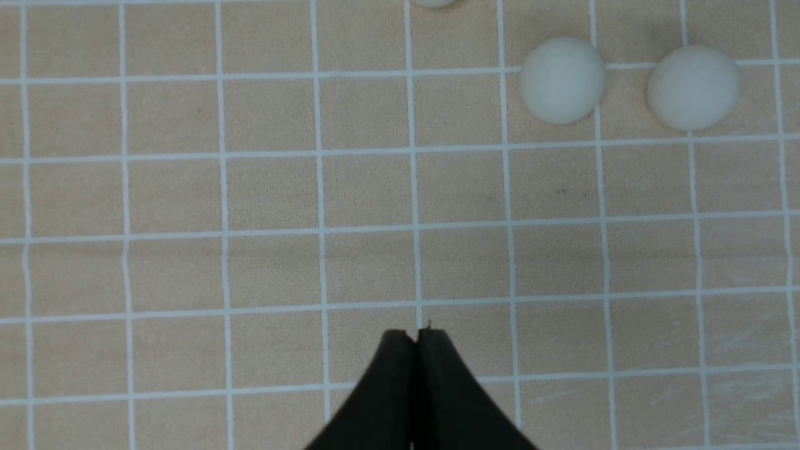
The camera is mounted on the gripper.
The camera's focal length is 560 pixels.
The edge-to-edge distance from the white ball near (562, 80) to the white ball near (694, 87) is 2.7 cm.
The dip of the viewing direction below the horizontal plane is 87°.
